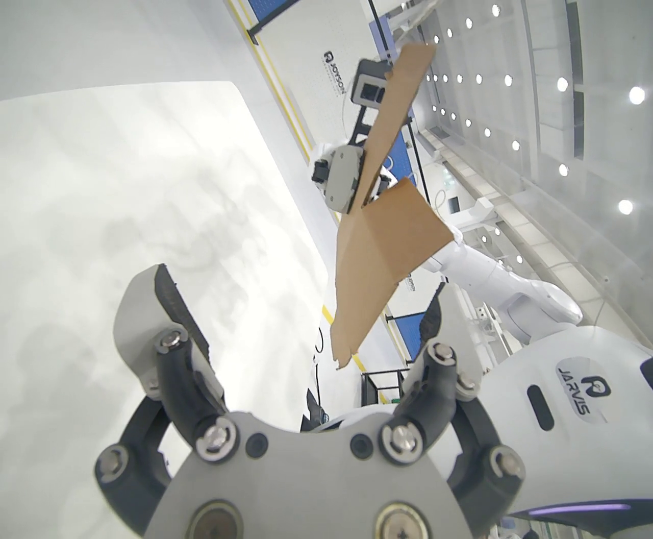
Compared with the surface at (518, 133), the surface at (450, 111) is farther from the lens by 151.4cm.
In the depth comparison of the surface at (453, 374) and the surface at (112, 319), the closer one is the surface at (453, 374).
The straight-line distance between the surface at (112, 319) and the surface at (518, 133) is 617.1cm.
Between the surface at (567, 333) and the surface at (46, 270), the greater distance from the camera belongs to the surface at (567, 333).
